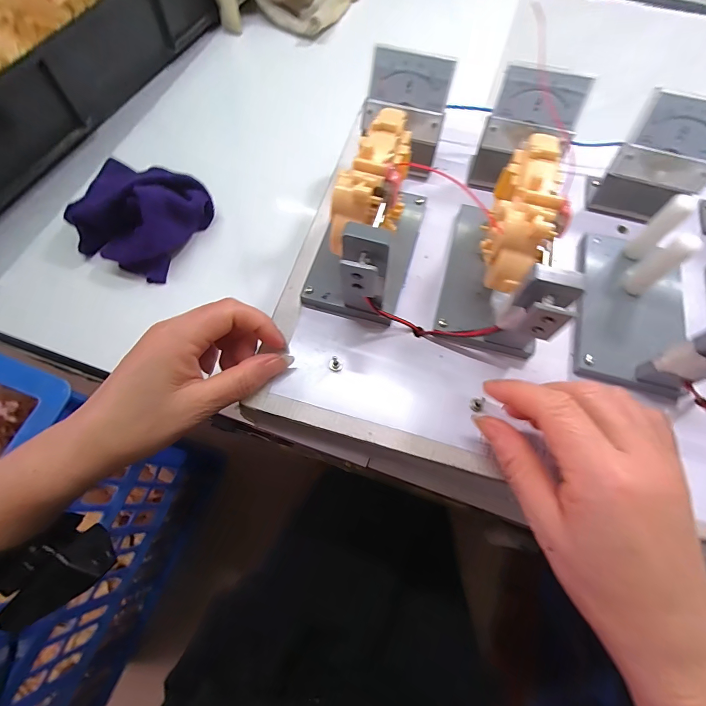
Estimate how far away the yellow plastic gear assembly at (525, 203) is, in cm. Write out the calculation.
Edges: (549, 135), (509, 293)
Actual span ≈ 9.8 cm
Span in pixels = √((549 − 509)² + (293 − 135)²) = 163 px
Focal length ≈ 360 px
Depth = focal length × actual span ÷ span in pixels = 360 × 9.8 ÷ 163 = 21.6 cm
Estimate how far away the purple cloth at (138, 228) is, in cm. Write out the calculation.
Edges: (190, 176), (119, 268)
Actual span ≈ 11.6 cm
Span in pixels = √((190 − 119)² + (268 − 176)²) = 116 px
Depth = focal length × actual span ÷ span in pixels = 360 × 11.6 ÷ 116 = 36.0 cm
